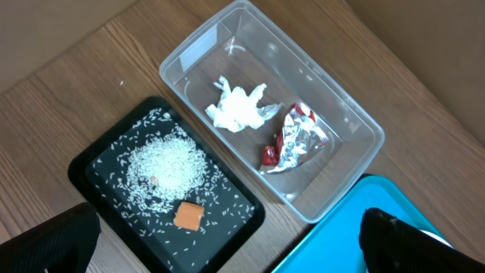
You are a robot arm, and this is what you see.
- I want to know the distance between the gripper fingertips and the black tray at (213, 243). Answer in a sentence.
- The straight-line distance between the gripper tips and the black tray at (213, 243) is 39.2 cm.
